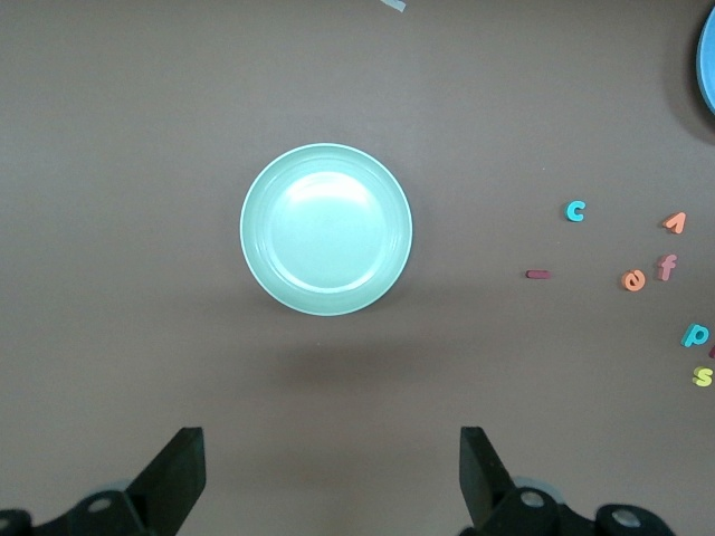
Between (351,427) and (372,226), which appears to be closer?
(372,226)

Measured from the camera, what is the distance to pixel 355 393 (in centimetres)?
55.3

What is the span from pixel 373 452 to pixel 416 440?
0.058 m

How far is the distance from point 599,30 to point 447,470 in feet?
1.880

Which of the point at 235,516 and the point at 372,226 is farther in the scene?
the point at 235,516

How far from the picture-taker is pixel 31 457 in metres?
0.554

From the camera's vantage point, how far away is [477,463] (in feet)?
0.409

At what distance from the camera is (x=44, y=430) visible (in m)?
0.549

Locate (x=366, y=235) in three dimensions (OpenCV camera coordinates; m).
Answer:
(0.007, -0.045, 0.518)

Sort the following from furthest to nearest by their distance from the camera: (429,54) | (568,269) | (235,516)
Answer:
(235,516)
(568,269)
(429,54)

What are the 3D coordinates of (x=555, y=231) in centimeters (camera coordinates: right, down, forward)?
(24.0, -5.1, 53.1)

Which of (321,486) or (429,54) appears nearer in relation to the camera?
(429,54)

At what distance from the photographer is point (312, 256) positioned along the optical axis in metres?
0.520

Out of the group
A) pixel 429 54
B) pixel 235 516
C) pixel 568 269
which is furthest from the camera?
pixel 235 516

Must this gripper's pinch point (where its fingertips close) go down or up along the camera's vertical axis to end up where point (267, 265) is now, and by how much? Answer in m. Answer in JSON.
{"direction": "up", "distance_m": 0.071}

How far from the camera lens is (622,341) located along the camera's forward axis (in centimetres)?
55.4

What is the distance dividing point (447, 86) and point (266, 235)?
0.274 meters

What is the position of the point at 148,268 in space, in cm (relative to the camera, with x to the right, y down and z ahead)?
(-25.8, -0.5, 52.3)

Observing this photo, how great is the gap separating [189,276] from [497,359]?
39.9cm

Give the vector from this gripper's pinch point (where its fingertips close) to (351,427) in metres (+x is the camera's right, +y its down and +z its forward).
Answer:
(-0.002, 0.138, 0.396)

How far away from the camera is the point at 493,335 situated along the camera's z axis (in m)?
0.547

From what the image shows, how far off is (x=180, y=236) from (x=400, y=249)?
10.39 inches

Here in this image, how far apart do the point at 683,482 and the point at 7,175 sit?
0.947 metres

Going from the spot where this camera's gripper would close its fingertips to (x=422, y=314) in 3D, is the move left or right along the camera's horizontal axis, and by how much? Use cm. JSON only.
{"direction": "right", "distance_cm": 8.7}

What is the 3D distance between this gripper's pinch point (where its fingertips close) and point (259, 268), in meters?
0.365

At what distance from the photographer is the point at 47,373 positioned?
53.8 centimetres

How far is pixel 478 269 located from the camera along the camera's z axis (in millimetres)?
535
